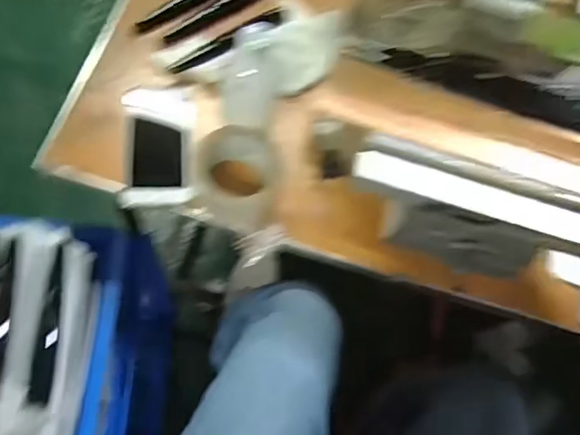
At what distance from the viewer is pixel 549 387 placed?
1.135 m

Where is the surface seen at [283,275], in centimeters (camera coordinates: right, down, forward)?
(-1.6, 11.8, 100.4)

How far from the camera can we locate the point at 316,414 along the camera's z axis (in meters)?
0.531

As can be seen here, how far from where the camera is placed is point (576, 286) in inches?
23.21

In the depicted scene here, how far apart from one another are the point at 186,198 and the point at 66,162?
14.2 centimetres

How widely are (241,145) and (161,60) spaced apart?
18.8cm

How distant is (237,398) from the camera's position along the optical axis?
19.24 inches

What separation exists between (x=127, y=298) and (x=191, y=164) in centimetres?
24.8

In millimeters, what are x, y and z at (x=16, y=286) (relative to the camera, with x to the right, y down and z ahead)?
(-293, 73, 497)

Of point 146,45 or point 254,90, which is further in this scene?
point 146,45

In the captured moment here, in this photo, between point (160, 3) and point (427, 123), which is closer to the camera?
point (427, 123)

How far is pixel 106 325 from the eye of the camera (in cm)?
59.2

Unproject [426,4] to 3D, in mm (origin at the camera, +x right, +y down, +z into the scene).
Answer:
(121, -193, 505)

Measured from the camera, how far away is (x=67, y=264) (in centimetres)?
53.6

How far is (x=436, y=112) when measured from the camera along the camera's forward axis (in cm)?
36.2

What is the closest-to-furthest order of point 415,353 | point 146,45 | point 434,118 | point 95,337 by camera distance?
point 434,118 < point 95,337 < point 146,45 < point 415,353

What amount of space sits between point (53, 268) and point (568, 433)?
109.2 cm

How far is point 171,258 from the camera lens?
117.8 centimetres

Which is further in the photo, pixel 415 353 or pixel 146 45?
pixel 415 353

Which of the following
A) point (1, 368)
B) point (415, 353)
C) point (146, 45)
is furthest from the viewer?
point (415, 353)

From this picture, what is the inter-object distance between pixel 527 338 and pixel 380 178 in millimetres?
982

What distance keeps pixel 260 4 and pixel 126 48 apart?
0.186m

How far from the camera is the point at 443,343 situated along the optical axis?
40.62 inches
